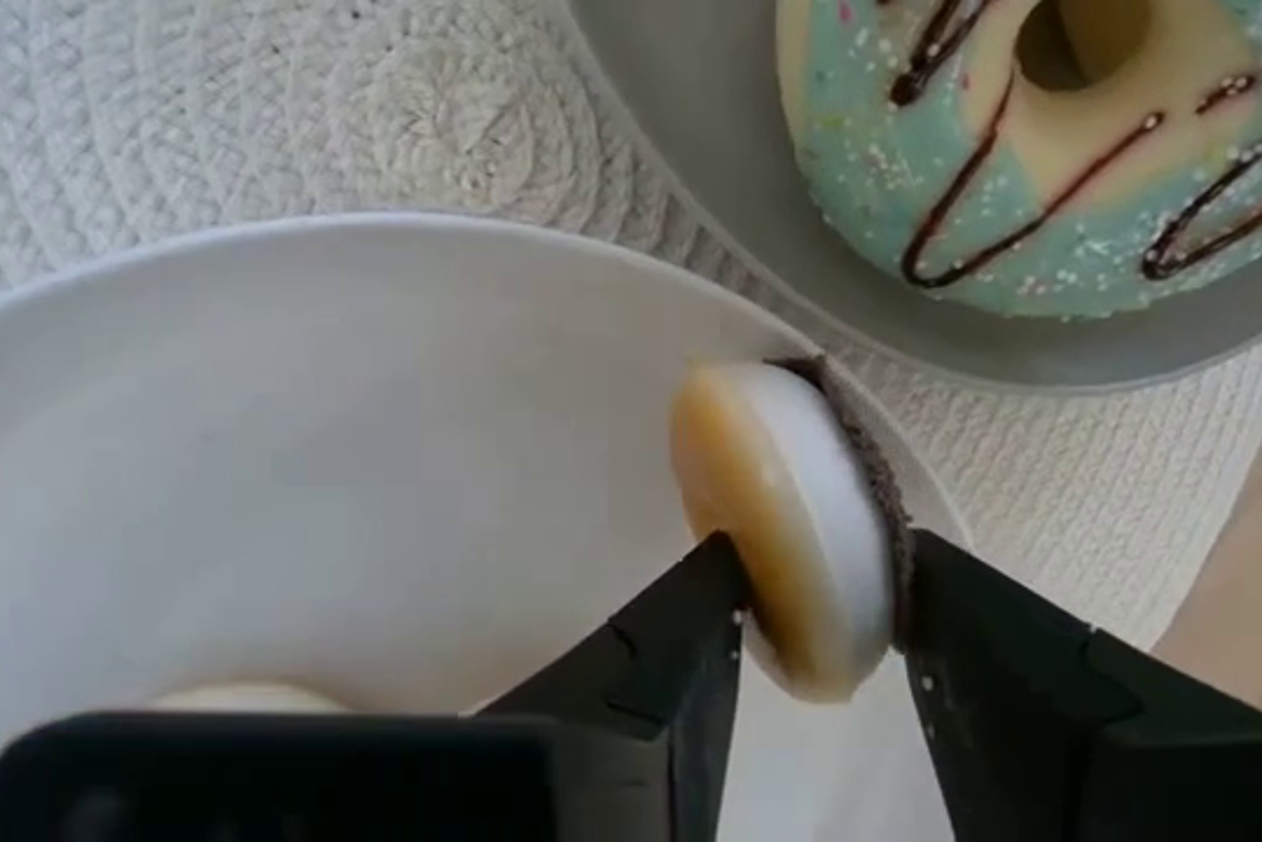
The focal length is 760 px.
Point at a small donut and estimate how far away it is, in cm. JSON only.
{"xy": [788, 527], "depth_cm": 8.9}
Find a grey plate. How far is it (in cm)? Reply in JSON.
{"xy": [744, 211], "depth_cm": 11.6}
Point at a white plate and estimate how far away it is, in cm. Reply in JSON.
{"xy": [323, 445], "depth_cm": 11.1}
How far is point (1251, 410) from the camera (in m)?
0.177
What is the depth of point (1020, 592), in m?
0.080
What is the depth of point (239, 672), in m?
0.115
